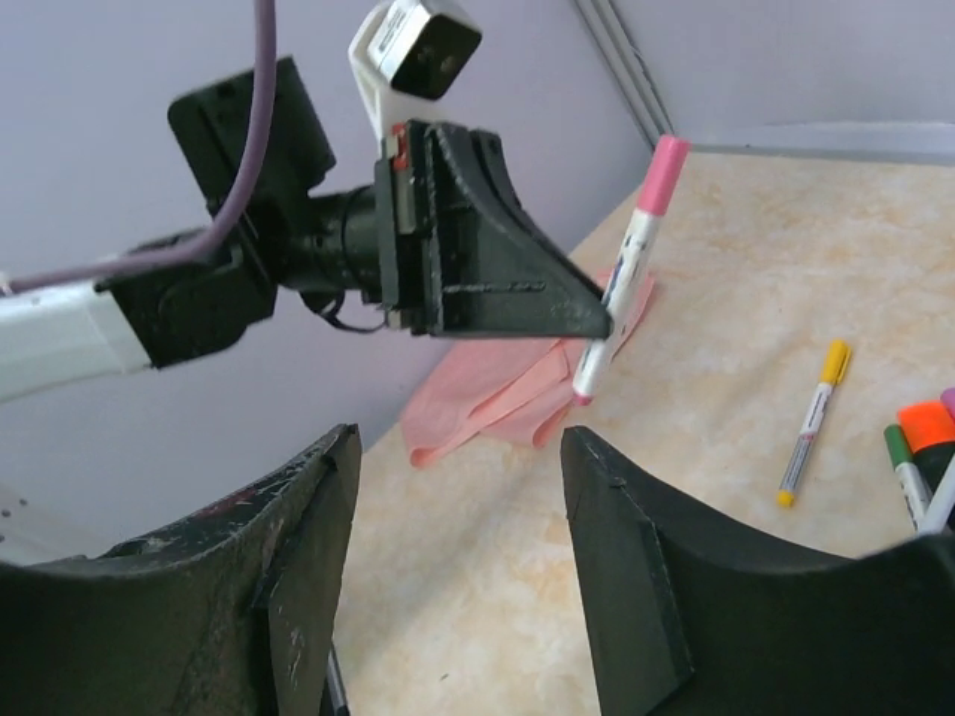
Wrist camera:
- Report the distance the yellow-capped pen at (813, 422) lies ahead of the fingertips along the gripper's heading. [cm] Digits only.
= 15
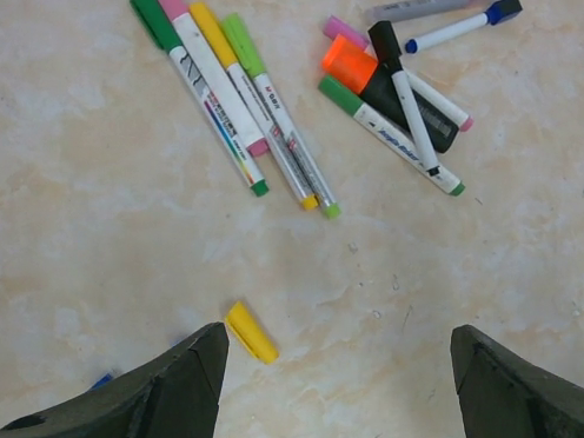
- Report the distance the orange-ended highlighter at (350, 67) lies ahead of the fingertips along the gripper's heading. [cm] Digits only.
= 22
